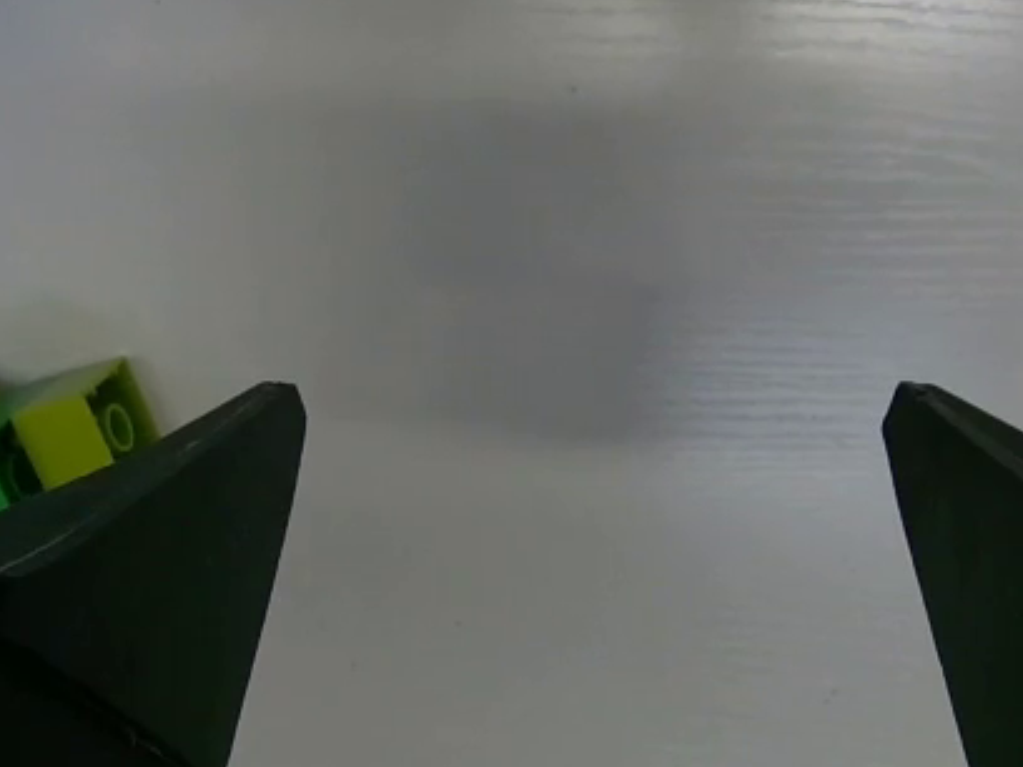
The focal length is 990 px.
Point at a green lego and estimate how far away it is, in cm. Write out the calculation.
Position in the image: (81, 419)
Opposite edges: (24, 444), (141, 394)
Span in pixels = √((141 - 24)² + (444 - 394)²) = 127 px
True span ≈ 3.2 cm
Depth = focal length × true span / span in pixels = 990 × 3.2 / 127 = 24.9 cm
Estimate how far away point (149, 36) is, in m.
0.25
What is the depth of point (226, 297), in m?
0.27
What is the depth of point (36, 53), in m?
0.26
